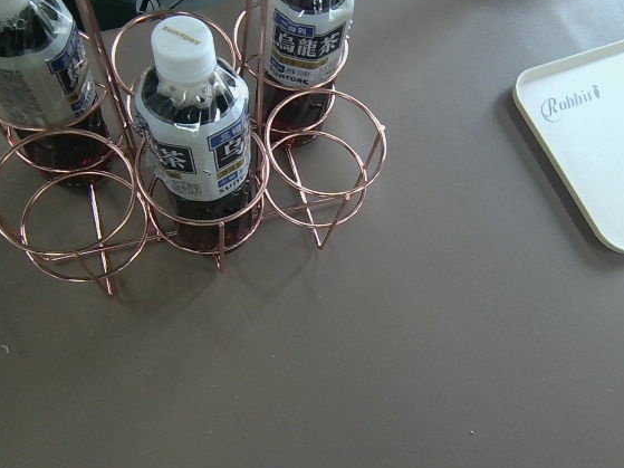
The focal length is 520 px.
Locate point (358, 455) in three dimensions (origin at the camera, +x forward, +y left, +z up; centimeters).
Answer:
(40.9, -3.7, -17.6)

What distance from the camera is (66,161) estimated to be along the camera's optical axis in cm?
38.9

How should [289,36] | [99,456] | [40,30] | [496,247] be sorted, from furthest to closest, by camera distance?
[496,247] > [99,456] > [289,36] > [40,30]

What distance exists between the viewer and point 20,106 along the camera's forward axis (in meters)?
0.32

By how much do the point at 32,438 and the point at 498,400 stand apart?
0.37 m

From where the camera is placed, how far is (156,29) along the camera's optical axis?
0.26 metres

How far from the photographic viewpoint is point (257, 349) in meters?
0.42

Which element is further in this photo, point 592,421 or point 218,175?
point 592,421

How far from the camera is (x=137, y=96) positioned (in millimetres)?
288

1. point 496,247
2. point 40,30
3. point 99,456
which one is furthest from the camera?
point 496,247

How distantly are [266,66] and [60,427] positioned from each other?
307 millimetres

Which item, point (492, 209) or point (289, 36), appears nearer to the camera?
point (289, 36)

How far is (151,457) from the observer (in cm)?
38.4

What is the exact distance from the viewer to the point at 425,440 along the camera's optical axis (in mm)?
421

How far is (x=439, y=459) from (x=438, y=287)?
14.5cm

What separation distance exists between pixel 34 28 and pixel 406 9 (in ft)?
1.36

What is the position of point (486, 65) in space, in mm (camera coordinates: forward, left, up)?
(571, -191, 185)

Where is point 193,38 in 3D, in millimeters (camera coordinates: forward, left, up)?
(258, 58, 96)

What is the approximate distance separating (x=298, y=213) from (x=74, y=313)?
0.20 metres

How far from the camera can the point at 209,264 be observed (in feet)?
1.46

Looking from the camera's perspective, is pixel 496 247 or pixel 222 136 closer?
pixel 222 136

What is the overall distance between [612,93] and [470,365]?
0.37m

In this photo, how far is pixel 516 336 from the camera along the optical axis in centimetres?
46.5
